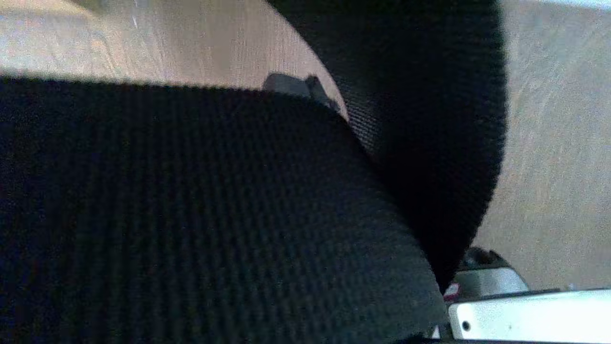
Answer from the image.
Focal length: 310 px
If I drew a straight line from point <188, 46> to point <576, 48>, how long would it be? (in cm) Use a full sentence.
Point <188, 46> and point <576, 48> are 92.3 cm apart.
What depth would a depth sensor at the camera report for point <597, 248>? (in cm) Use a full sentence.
By my estimate, point <597, 248> is 95.6 cm from the camera.
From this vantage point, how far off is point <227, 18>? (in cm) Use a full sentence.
Measured from the camera, point <227, 18> is 60.1 cm away.
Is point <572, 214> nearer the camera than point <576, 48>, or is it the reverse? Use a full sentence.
When point <572, 214> and point <576, 48> are compared by distance to the camera, the closer is point <576, 48>.
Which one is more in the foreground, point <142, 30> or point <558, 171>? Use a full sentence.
When point <142, 30> and point <558, 171> are compared by distance to the camera, the closer is point <142, 30>.
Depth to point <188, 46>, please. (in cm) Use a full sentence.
From the lens, point <188, 46> is about 59.5 cm away.
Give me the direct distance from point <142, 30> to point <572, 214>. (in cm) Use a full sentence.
distance from point <142, 30> to point <572, 214> is roughly 120.1 cm
